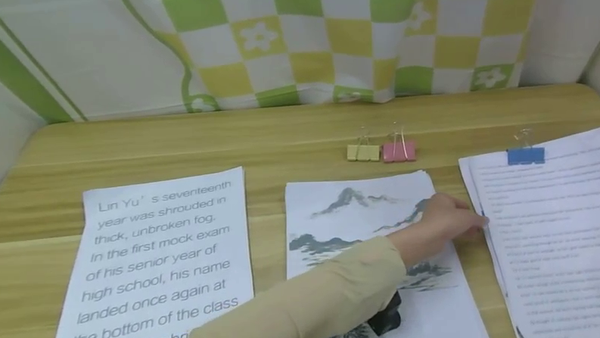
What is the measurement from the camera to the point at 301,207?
0.533 metres

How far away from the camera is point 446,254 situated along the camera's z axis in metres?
0.461

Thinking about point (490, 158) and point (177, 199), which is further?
point (177, 199)

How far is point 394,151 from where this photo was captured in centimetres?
57.0

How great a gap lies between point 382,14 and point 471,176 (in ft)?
0.944

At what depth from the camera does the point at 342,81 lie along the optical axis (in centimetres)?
63.0

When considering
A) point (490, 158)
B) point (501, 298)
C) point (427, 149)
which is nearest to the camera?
point (501, 298)

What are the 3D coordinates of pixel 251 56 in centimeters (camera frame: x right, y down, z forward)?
(-7.8, -20.3, 61.4)

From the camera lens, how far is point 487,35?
541mm

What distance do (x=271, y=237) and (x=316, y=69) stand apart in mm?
316

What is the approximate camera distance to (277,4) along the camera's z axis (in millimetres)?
545

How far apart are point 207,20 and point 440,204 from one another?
0.429 metres

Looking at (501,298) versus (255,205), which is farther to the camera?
(255,205)

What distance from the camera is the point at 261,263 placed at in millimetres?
493

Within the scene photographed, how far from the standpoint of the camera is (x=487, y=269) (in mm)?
438

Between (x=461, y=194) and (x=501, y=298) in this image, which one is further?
(x=461, y=194)

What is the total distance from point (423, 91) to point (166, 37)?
0.440 m

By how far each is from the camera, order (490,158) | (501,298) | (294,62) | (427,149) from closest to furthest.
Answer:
(501,298) < (490,158) < (427,149) < (294,62)

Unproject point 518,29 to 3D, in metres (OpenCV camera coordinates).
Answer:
(0.345, -0.247, 0.526)

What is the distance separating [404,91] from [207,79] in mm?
351

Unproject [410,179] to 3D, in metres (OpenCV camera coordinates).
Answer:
(0.164, 0.018, 0.537)

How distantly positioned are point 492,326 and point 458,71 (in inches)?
17.76

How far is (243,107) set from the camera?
697 millimetres
